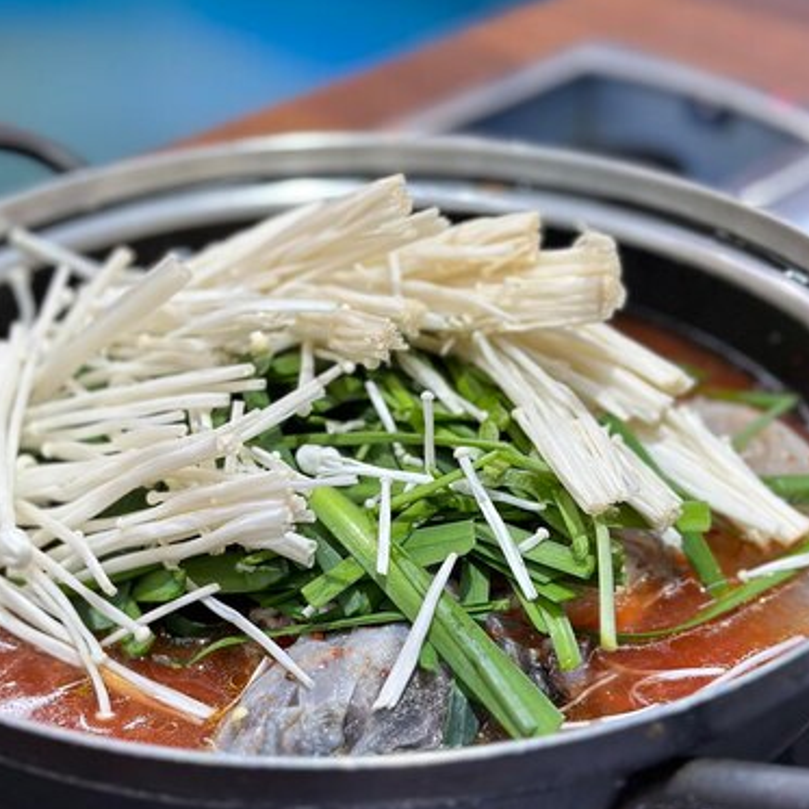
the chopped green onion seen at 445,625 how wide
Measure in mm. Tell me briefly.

It's about 11 mm across.

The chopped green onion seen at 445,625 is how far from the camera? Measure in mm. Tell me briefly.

I'd estimate 546 mm.

